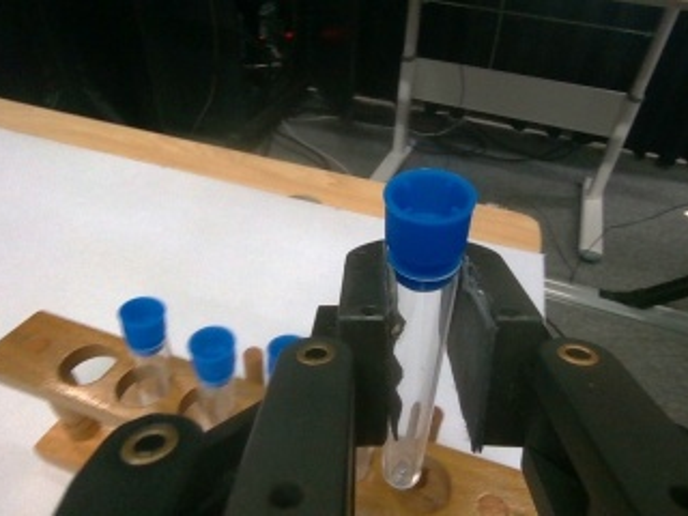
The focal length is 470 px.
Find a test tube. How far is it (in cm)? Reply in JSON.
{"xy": [140, 314], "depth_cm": 17.4}
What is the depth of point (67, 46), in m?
1.45
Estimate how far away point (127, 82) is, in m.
1.53
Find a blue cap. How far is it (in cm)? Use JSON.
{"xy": [428, 196], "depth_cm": 7.3}
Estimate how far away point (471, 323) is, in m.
0.08
